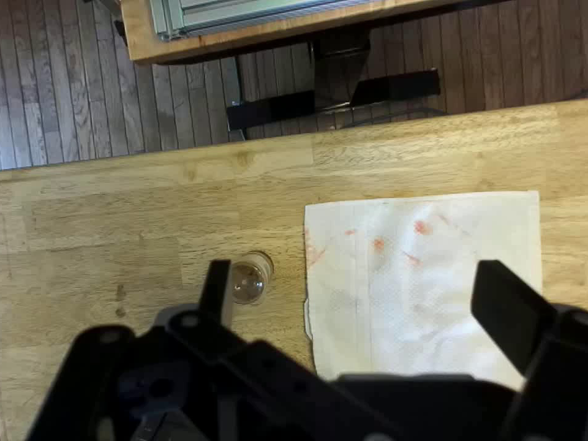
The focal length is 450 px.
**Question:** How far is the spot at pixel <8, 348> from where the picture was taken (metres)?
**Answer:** Around 0.595 metres.

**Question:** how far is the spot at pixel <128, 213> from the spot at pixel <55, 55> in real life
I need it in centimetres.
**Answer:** Around 120.1 centimetres.

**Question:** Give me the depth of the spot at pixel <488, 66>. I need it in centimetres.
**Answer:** Around 139.7 centimetres.

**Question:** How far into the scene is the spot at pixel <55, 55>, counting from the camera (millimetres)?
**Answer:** Around 1468 millimetres.

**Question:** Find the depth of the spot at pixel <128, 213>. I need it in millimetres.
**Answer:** Around 571 millimetres.

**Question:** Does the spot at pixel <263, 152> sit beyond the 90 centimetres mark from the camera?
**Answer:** No.

